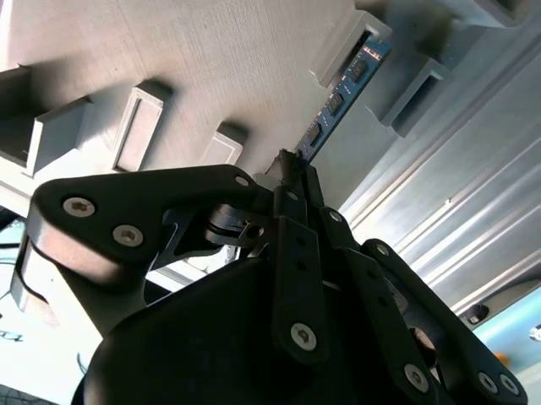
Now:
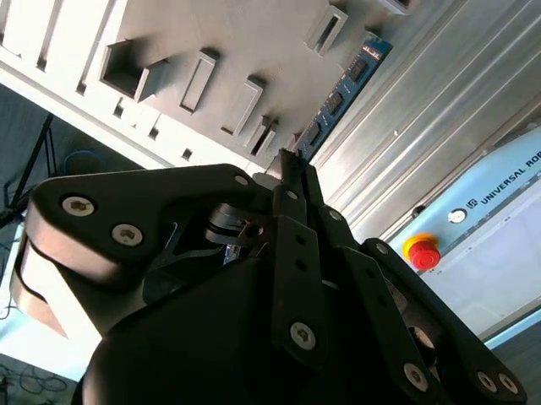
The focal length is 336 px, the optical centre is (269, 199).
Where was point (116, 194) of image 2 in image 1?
on the gripper
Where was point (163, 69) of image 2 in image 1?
[84, 111]
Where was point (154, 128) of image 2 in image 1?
hidden
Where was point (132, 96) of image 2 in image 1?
[24, 164]
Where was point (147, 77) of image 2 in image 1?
[42, 131]
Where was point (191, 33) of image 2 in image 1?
[123, 56]
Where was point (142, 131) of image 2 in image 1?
hidden
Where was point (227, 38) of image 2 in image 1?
[183, 64]
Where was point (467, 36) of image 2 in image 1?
out of view
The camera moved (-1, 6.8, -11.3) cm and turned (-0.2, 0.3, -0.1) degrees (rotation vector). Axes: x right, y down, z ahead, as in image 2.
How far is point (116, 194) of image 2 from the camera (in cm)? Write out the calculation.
In image 1: it moves with the camera, so can't triangulate
Depth by eye ≈ 8.5 cm
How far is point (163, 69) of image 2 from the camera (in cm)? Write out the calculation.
In image 1: (84, 111)
Lens distortion: small
Without the rotation = (84, 111) rotated by (0.2, -0.3, 0.1) degrees = (82, 109)
Disparity in x = 82 - 163 = -81 px
Pixels from centre = 82 - 269 = -187 px
Depth = (focal length · move right - pixels from centre · move ahead) / disparity = (336 · (-1) - (-187) · (-11.3)) / (-81) = (-336 - 2113.1) / (-81) = -2449.1 / (-81) = 30.2 cm
